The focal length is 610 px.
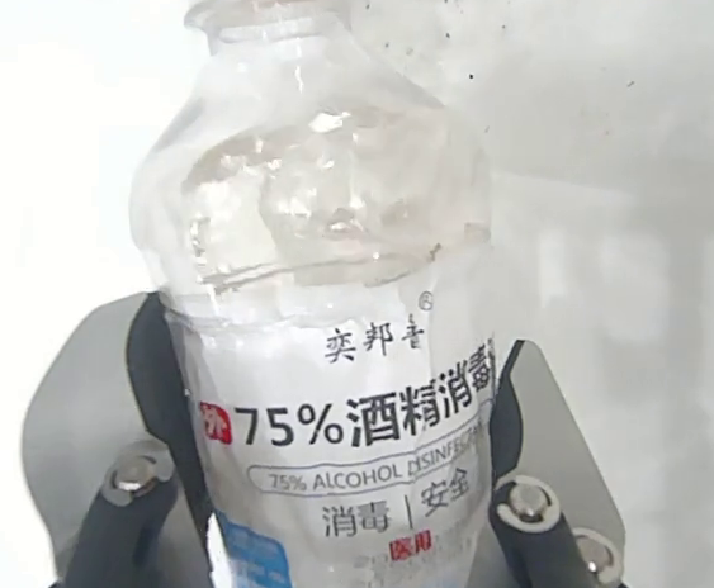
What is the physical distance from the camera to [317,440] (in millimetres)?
99

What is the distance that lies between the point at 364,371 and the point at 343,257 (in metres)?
0.018

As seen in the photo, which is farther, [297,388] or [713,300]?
[713,300]

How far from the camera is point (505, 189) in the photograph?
6.17 inches

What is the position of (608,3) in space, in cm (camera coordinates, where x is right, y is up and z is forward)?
(5.6, 6.5, 14.1)

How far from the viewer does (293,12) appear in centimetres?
10.3

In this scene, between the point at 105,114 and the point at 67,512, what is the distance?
0.121 meters

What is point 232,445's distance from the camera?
10.4 cm

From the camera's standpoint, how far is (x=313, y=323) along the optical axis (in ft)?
0.309

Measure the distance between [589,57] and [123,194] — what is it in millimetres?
130

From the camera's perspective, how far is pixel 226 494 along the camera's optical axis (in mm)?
108

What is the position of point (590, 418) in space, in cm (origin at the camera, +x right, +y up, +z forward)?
(6.5, -3.5, 16.8)

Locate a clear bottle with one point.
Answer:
(313, 224)

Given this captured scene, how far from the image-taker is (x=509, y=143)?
0.154m

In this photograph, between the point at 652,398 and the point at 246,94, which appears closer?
the point at 246,94

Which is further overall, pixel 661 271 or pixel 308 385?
pixel 661 271

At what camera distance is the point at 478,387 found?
11.0 cm

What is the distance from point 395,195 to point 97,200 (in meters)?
0.120
